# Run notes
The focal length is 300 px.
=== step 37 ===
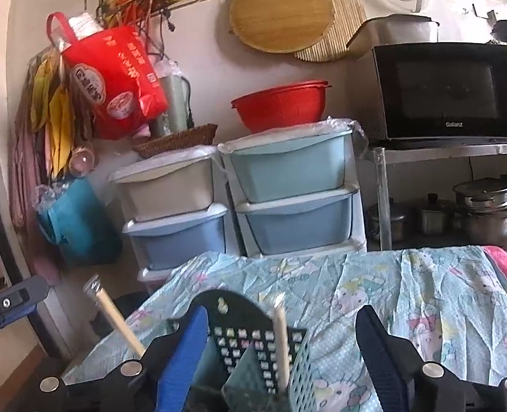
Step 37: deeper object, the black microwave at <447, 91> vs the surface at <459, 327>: The black microwave at <447, 91>.
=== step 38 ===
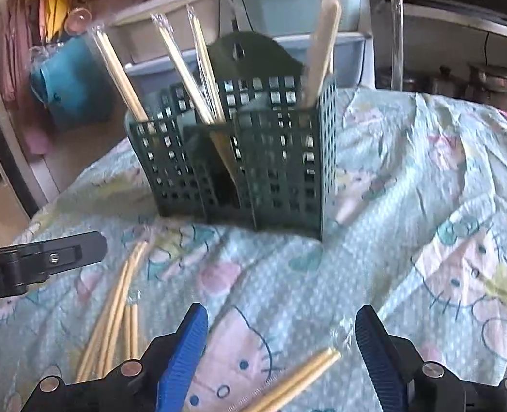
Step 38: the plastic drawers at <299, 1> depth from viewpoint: 58.7 centimetres.
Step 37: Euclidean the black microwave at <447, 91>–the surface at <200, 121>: 83.4 centimetres.
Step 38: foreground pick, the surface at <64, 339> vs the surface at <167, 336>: The surface at <167, 336>.
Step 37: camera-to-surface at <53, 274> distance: 117.3 centimetres.
